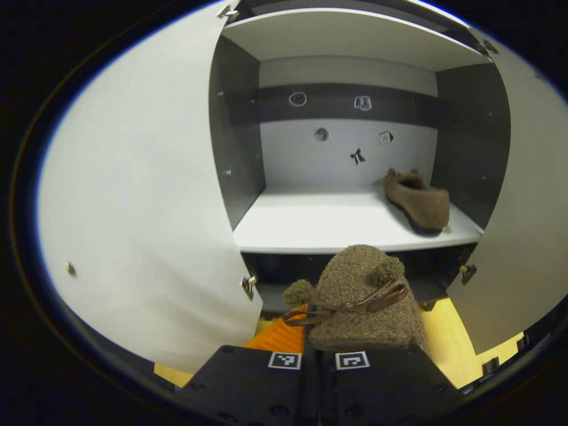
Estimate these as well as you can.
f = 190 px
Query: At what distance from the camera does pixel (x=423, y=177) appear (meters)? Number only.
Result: 0.437
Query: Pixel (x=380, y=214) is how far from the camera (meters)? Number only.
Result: 0.340
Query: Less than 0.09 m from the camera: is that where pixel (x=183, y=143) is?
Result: nope
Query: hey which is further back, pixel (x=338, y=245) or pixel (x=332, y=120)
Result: pixel (x=332, y=120)
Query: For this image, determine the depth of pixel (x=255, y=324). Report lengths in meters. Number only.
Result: 0.332
